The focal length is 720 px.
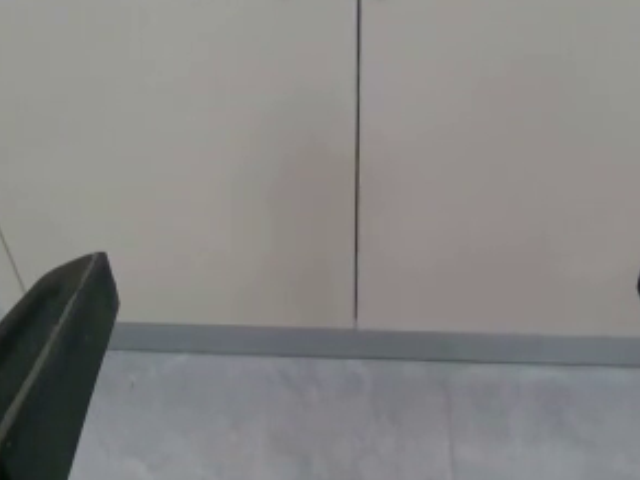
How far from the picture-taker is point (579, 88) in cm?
62.3

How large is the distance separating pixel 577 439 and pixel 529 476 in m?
0.085

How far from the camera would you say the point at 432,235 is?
28.98 inches

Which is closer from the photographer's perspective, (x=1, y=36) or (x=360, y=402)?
(x=1, y=36)

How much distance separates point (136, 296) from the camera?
81.1 cm

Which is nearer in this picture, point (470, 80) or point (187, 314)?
point (470, 80)

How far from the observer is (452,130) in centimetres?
65.6

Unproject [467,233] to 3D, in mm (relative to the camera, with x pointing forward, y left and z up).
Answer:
(732, -153, 6)

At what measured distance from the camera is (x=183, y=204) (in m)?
0.722

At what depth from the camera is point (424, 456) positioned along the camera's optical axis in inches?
31.91

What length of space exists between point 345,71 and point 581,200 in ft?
0.882

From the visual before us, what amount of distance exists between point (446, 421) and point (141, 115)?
49.8 centimetres

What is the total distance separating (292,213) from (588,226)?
300 mm

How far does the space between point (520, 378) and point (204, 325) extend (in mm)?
409

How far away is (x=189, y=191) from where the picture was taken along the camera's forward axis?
2.334 ft

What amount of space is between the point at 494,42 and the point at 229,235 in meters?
0.323

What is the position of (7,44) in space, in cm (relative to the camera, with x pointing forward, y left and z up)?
(62.0, 26.6, 16.5)

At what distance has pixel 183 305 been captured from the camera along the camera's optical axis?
81.6 centimetres

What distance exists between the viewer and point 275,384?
893 millimetres

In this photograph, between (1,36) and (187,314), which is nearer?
(1,36)

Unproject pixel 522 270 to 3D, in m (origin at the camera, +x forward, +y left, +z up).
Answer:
(0.761, -0.219, -0.034)
